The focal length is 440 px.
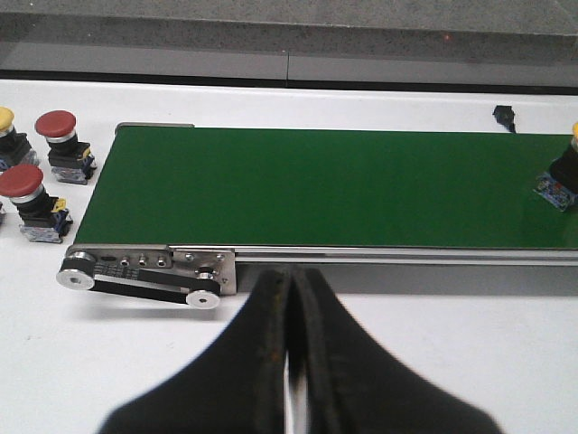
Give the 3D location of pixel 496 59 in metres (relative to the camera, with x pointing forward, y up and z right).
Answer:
(0.594, 0.183, 0.274)

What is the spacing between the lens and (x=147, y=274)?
1.134ft

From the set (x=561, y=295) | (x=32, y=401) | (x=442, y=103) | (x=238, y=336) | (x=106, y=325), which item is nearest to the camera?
(x=238, y=336)

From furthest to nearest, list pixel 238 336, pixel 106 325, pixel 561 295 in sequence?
pixel 561 295, pixel 106 325, pixel 238 336

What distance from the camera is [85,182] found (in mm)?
481

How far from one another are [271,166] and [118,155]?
14.3 cm

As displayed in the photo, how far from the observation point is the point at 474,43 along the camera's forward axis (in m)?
0.57

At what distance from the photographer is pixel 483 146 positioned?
0.45 metres

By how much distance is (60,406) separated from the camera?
33.1 cm

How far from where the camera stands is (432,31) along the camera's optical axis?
561 millimetres

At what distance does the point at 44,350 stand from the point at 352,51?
478 mm

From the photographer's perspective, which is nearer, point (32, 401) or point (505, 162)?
point (32, 401)

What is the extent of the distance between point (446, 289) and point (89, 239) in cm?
31.5

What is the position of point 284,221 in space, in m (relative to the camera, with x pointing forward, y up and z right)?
(0.372, -0.021, -0.004)

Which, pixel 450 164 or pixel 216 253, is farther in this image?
pixel 450 164

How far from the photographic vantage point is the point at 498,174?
421 mm

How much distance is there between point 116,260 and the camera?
0.35 metres

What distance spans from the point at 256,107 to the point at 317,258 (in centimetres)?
29.4

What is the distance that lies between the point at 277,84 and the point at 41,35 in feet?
1.01

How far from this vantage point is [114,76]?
0.62 meters

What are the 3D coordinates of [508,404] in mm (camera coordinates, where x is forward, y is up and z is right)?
(347, -161, 170)

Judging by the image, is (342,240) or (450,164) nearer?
(342,240)

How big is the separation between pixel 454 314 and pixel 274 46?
389 millimetres
